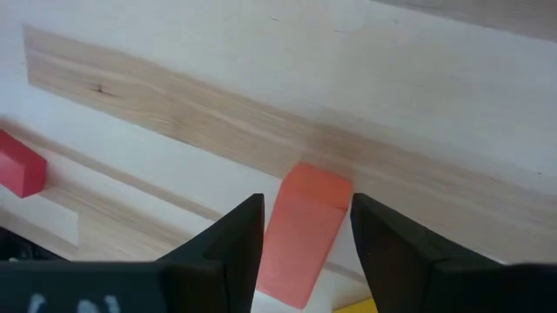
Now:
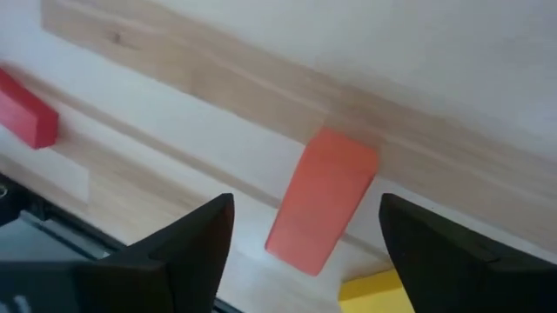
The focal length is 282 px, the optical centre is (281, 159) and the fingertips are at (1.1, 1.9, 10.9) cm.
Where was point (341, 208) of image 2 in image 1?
[321, 238]
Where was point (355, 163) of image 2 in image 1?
[328, 198]
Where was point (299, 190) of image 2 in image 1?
[278, 226]
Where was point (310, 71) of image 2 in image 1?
[282, 112]
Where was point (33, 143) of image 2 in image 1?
[20, 191]
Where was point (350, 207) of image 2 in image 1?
[329, 237]
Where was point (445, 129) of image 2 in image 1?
[411, 158]
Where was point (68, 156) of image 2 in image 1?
[57, 201]
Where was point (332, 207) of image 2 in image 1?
[310, 241]
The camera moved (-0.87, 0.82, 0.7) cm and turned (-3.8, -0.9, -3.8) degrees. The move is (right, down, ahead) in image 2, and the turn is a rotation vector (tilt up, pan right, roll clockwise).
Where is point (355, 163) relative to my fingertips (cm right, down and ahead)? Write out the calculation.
In image 1: (328, 198)
Lens distortion: small
With the camera's turn undone = (328, 198) rotated by (3.8, 0.9, 3.8) degrees = (330, 182)
Disparity in x = 330 - 355 = -25 px
Pixels from centre = 330 - 281 = 49 px
Depth = (focal length * move right - pixels from centre * move ahead) / disparity = (282 * (-0.87) - 49 * 0.7) / (-25) = (-245.34 - 34.3) / (-25) = -279.64 / (-25) = 11.2 cm
Right of the camera = (x - centre x) * depth / focal length = (355 - 281) * 11.2 / 282 = 2.9 cm
Down from the camera = (y - centre y) * depth / focal length = (163 - 159) * 11.2 / 282 = 0.2 cm
From the fingertips = (right, down, depth) - fingertips = (2.9, 0.2, 11.2) - (1.1, 1.9, 10.9) = (1.8, -1.7, 0.3) cm
Would the fingertips close on that exact spot? maybe
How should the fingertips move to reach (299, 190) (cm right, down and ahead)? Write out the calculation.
In image 1: (278, 226)
Lens distortion: small
With the camera's turn undone = (278, 226) rotated by (3.8, 0.9, 3.8) degrees = (279, 206)
Disparity in x = 279 - 299 = -20 px
Pixels from centre = 279 - 281 = -2 px
Depth = (focal length * move right - pixels from centre * move ahead) / disparity = (282 * (-0.87) - (-2) * 0.7) / (-20) = (-245.34 - (-1.4)) / (-20) = -243.94 / (-20) = 12.2 cm
Right of the camera = (x - centre x) * depth / focal length = (299 - 281) * 12.2 / 282 = 0.8 cm
Down from the camera = (y - centre y) * depth / focal length = (190 - 159) * 12.2 / 282 = 1.3 cm
From the fingertips = (right, down, depth) - fingertips = (0.8, 1.3, 12.2) - (1.1, 1.9, 10.9) = (-0.3, -0.6, 1.3) cm
Would the fingertips close on that exact spot? maybe
